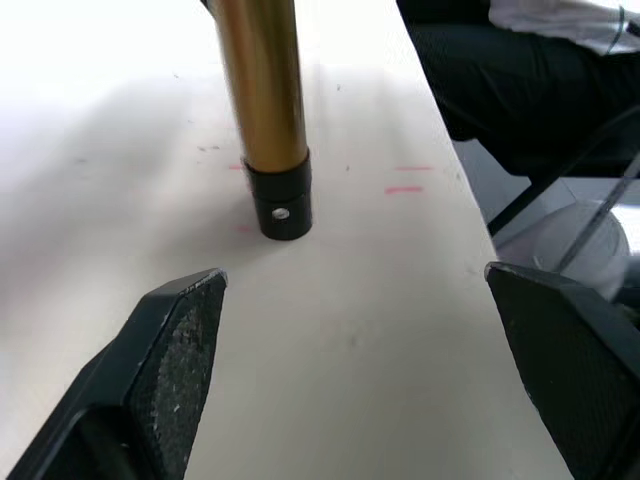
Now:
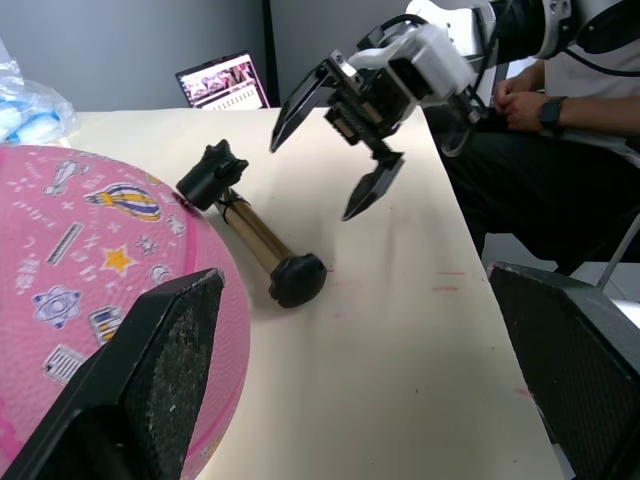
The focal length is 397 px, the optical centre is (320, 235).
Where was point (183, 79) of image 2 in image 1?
out of view
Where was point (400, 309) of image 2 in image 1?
[337, 219]
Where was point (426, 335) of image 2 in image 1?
[373, 256]
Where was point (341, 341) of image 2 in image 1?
[241, 269]
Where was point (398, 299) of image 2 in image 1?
[335, 205]
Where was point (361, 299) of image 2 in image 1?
hidden
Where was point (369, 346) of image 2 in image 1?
[284, 275]
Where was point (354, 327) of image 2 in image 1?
[264, 247]
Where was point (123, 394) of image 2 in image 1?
on the gripper
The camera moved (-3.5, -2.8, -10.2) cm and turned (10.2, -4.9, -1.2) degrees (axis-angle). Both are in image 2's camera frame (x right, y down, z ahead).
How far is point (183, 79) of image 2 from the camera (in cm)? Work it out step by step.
In image 1: out of view, so can't triangulate
Estimated depth ~ 98.2 cm
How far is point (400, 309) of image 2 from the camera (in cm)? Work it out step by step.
In image 1: (337, 219)
Lens distortion: small
Corrected for the turn = (337, 219) rotated by (-10.2, 4.9, 1.2) degrees = (371, 291)
Disparity in x = 371 - 400 = -29 px
Pixels from centre = 371 - 320 = 51 px
Depth = (focal length * move right - pixels from centre * move ahead) / disparity = (397 * (-3.5) - 51 * (-10.2)) / (-29) = (-1389.5 - (-520.2)) / (-29) = -869.3 / (-29) = 30.0 cm
